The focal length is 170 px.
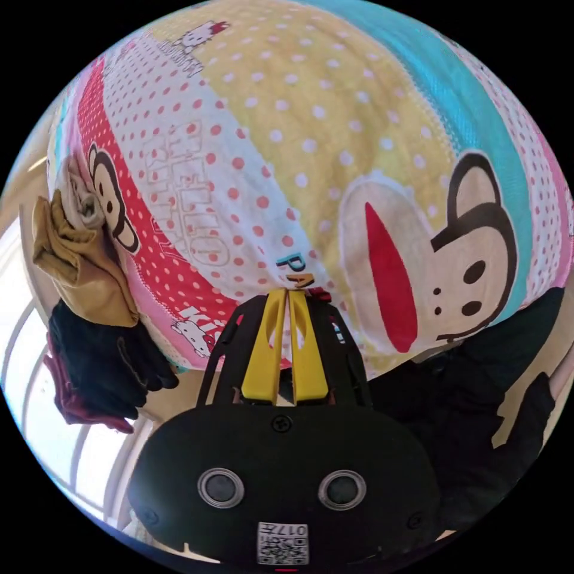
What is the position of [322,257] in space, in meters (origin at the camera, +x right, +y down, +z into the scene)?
(0.021, -0.022, 0.104)

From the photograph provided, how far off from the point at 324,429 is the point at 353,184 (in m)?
0.108

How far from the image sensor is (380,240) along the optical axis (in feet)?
0.290

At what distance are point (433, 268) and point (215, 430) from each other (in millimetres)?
144

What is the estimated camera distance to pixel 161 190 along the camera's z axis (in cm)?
9.5

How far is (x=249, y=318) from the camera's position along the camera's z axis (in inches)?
3.75

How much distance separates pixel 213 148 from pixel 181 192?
0.042 m

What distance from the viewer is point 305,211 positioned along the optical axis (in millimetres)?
88

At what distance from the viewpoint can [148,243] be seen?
130 mm

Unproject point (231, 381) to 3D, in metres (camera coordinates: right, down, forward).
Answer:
(-0.024, 0.038, 0.063)

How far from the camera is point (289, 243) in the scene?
0.103 m

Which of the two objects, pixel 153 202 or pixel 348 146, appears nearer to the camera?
pixel 348 146

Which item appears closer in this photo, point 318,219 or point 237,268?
point 318,219

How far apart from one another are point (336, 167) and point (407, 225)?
0.051 m

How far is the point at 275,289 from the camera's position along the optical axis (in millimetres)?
124

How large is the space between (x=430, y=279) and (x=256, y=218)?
0.124 metres

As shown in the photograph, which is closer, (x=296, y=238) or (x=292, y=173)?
(x=292, y=173)

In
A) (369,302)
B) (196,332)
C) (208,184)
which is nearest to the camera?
(208,184)

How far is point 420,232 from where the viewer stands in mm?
78

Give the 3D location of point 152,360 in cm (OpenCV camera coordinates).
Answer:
(-34.5, 17.1, 32.1)

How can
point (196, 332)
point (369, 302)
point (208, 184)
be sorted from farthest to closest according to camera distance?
point (196, 332)
point (369, 302)
point (208, 184)

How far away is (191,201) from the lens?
100 millimetres

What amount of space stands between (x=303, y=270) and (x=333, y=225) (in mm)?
36
